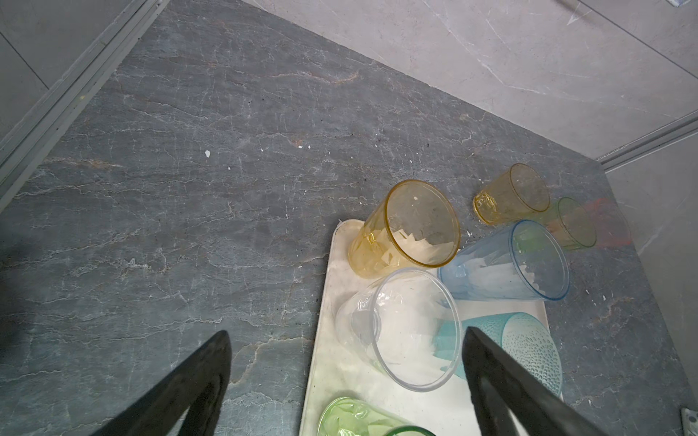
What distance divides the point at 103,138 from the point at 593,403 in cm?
79.2

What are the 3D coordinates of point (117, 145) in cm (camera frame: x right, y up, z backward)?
(-28.7, 7.4, -30.4)

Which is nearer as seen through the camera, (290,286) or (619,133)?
(290,286)

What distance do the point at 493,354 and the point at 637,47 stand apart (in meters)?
0.742

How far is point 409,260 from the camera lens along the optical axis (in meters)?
0.214

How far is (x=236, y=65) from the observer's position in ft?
1.344

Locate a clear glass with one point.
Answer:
(401, 328)

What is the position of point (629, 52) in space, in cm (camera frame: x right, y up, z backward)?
(56.7, 29.3, -49.0)

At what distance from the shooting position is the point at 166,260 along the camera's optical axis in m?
0.276

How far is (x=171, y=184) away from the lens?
0.307 m

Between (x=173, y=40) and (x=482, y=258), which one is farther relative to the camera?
(x=173, y=40)

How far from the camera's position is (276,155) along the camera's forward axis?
37.1 cm

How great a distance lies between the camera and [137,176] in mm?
298

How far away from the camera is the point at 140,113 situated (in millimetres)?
328

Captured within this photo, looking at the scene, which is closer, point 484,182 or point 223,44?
point 223,44

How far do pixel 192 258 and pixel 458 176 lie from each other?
463mm

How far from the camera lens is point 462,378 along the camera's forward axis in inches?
13.07

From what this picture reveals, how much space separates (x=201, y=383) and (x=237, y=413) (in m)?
0.230
